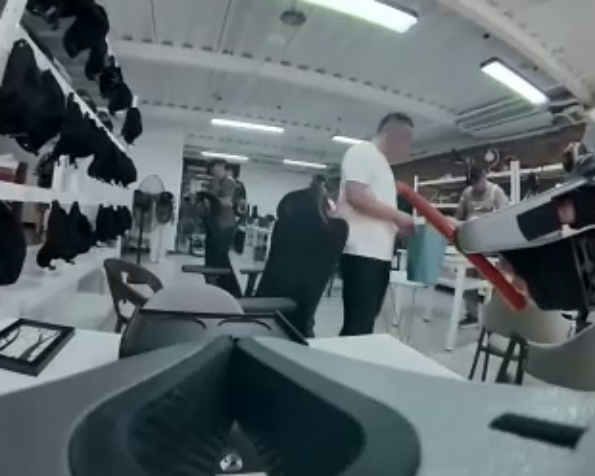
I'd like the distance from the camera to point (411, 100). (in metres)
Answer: 3.891
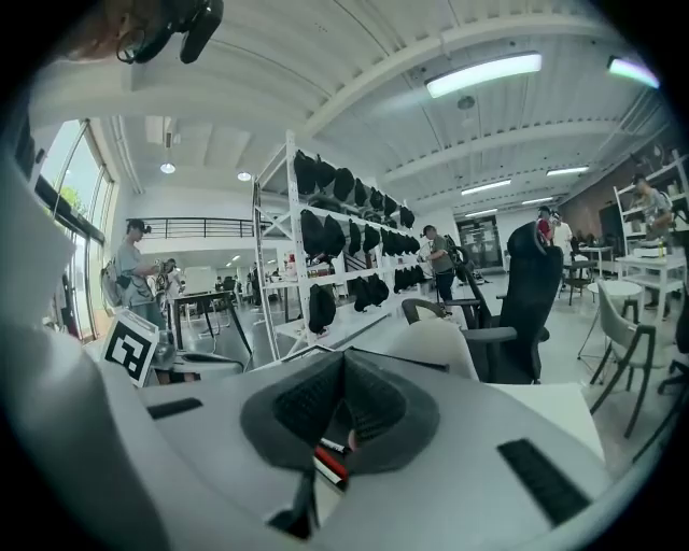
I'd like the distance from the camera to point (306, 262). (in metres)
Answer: 0.874
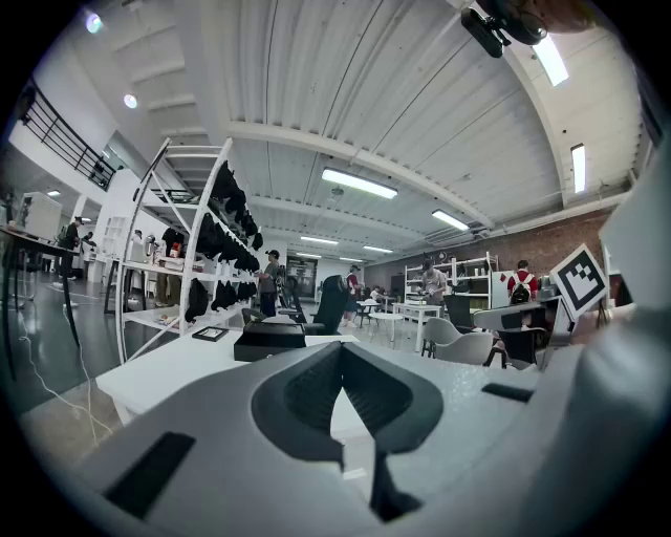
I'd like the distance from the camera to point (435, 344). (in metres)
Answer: 1.041
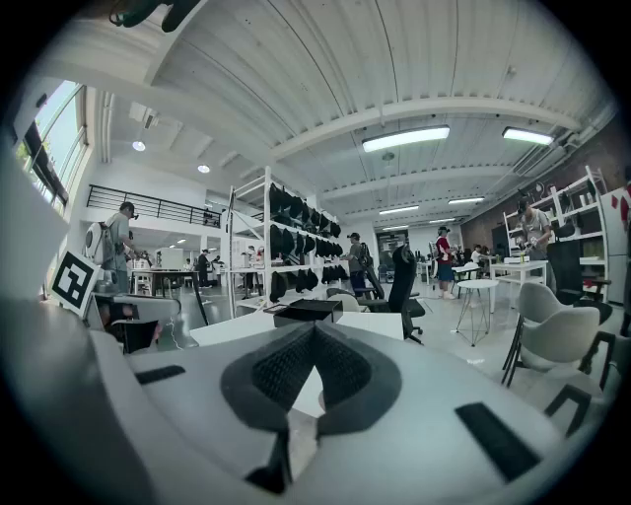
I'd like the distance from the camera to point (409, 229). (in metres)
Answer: 4.165
